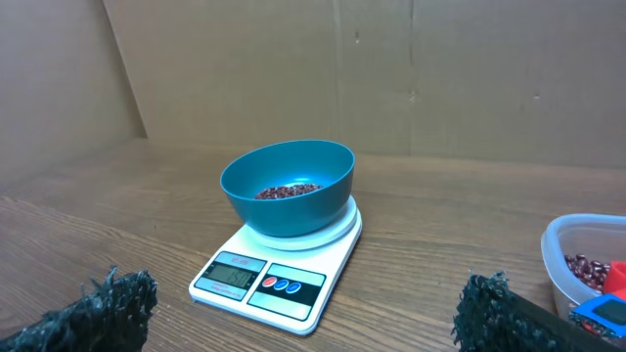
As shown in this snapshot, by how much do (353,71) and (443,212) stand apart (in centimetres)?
32.0

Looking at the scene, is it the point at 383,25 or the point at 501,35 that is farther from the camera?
the point at 383,25

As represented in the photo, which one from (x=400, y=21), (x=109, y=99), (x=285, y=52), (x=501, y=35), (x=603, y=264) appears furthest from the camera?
(x=109, y=99)

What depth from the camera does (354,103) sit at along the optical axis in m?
0.64

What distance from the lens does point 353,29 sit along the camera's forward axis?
0.58 metres

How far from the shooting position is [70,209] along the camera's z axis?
60.3cm

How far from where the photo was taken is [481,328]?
0.272ft

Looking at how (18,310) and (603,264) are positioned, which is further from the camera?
(18,310)

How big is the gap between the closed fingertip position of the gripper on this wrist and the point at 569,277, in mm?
228

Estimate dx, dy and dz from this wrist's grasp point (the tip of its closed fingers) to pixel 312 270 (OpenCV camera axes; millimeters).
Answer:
(3, 68, 244)

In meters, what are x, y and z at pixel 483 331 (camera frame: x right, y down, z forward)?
(0.045, 0.041, 0.082)

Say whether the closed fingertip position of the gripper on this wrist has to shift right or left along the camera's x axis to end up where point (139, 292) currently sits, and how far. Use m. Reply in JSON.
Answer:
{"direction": "left", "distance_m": 0.047}

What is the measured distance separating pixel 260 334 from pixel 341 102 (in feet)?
1.55

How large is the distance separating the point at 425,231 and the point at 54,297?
46.9cm

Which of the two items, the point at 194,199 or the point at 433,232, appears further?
the point at 194,199

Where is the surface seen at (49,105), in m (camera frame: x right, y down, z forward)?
(-0.683, -0.181, 0.822)

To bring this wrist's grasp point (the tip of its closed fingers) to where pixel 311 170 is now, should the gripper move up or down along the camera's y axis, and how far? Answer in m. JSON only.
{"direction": "up", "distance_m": 0.040}

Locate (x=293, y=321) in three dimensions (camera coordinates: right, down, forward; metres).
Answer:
(-0.015, 0.136, 0.292)

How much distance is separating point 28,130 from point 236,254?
0.78 meters

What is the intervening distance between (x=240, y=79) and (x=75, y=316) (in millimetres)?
727

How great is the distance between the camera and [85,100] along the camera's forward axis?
89.3 centimetres

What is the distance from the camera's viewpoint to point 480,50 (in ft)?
1.65

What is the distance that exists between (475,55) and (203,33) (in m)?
0.58

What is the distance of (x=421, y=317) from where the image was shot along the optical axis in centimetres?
29.5

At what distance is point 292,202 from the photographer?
324 millimetres

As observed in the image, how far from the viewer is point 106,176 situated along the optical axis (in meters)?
0.75

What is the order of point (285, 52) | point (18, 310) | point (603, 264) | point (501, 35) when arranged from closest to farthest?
point (603, 264) → point (18, 310) → point (501, 35) → point (285, 52)
